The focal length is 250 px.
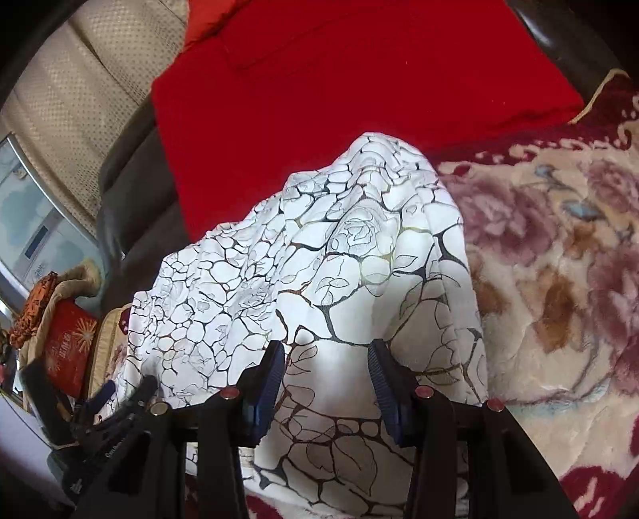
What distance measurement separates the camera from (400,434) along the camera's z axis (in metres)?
0.065

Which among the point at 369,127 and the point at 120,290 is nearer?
the point at 369,127

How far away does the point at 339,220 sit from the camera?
7.47 inches

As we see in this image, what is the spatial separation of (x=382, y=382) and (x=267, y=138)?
43.8cm

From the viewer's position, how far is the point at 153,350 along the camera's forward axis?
23.5 centimetres

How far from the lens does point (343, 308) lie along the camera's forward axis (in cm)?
14.2

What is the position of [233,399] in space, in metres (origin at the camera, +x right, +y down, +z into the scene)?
(-0.031, 0.042, 0.075)

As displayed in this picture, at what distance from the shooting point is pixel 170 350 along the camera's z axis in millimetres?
224

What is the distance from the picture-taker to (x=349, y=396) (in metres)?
0.113

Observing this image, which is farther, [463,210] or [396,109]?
[396,109]

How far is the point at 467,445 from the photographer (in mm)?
60

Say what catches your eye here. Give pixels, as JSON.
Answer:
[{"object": "floral blanket", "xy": [559, 260]}, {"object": "beige curtain", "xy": [80, 100]}]

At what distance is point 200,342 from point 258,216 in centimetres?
17.9

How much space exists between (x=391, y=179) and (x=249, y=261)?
166 millimetres

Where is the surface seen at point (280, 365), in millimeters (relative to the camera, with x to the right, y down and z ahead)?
(-20, 41, 110)

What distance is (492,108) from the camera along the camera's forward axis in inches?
9.89

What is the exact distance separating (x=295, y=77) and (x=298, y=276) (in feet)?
1.321

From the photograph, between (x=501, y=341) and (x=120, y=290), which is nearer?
(x=501, y=341)
